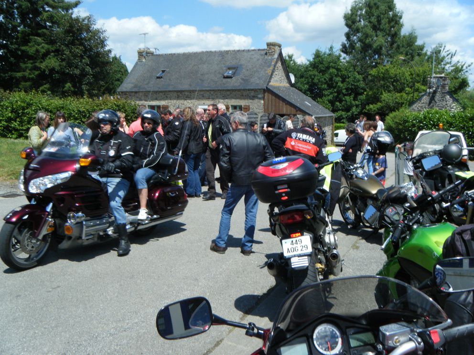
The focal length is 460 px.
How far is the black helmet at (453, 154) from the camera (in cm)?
604.7
